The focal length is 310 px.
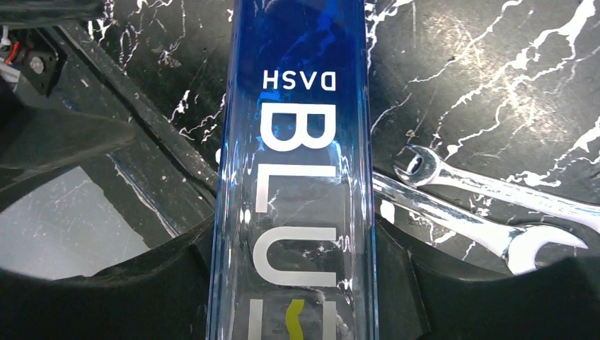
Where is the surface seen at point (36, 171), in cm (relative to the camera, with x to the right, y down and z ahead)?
(-15.8, -0.1, 18.2)

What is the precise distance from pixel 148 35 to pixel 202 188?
165 millimetres

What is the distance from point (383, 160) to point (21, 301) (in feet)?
0.77

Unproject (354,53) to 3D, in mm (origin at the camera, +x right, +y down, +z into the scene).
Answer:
(23, -51, 132)

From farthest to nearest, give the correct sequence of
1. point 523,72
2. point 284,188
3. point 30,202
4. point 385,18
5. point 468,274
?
point 30,202 > point 385,18 > point 523,72 > point 284,188 > point 468,274

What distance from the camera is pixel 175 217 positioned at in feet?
1.18

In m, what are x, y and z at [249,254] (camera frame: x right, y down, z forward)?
(-0.018, 0.029, 0.108)

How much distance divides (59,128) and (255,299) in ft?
0.61

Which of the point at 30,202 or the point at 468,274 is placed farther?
the point at 30,202

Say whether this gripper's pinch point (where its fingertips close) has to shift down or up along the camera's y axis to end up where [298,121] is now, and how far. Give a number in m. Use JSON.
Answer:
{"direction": "up", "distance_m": 0.039}

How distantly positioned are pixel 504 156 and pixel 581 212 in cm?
6.0

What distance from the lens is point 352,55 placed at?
0.13 metres

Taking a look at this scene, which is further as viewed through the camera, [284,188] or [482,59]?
[482,59]

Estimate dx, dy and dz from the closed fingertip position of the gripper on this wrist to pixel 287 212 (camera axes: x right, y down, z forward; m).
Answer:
(-0.003, -0.005, -0.037)

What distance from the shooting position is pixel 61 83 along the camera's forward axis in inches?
14.82

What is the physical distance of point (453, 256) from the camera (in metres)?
0.25

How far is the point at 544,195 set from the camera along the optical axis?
0.21 meters

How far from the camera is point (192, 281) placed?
9.1 centimetres

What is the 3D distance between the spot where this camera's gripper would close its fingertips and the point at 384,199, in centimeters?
12.8

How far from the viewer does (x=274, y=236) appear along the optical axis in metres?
0.11

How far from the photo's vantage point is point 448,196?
0.24 m

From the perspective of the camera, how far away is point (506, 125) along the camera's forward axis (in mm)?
211

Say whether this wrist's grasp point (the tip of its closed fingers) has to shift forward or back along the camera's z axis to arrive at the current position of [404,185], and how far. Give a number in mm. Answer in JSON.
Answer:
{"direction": "forward", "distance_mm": 96}

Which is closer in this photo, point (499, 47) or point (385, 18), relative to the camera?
point (499, 47)

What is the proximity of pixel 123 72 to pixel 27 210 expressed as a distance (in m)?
0.33

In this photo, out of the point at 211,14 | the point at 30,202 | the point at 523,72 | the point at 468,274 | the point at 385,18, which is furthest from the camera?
the point at 30,202
